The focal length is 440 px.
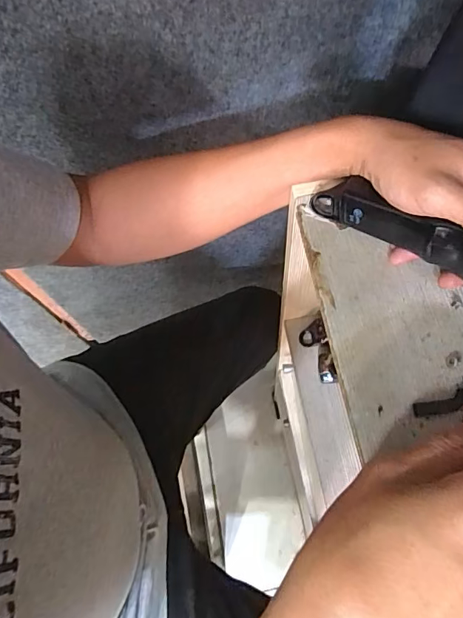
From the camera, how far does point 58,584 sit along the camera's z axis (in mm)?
340

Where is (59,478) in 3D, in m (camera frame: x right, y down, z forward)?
(-0.129, 0.126, 0.367)

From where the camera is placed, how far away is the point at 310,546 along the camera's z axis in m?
0.201

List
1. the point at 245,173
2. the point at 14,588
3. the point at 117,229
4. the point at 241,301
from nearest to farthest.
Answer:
the point at 14,588, the point at 245,173, the point at 117,229, the point at 241,301

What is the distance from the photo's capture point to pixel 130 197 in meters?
0.378

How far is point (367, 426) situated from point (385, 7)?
0.412 meters

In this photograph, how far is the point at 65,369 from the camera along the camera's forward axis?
61.8 centimetres

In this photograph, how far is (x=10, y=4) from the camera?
0.367m

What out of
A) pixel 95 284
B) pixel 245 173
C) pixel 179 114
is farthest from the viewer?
pixel 95 284

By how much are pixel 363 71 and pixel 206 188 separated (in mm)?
287

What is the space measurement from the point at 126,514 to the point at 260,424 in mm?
755

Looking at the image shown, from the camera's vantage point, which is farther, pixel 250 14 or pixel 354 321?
pixel 250 14

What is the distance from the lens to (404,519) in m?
0.185

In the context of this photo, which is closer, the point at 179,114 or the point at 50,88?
the point at 50,88

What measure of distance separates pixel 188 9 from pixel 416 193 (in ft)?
0.955

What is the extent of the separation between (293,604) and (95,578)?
260 mm

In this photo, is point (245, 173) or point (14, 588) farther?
point (245, 173)

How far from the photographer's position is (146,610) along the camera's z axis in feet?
1.690

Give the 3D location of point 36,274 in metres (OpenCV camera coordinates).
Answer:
(-0.338, -0.069, 0.810)

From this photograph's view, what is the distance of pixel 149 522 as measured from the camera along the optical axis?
53.8cm

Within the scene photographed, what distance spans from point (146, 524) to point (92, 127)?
456 mm

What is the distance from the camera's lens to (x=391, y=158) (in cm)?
27.2

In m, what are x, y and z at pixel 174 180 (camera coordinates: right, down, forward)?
(-0.045, -0.110, 0.363)
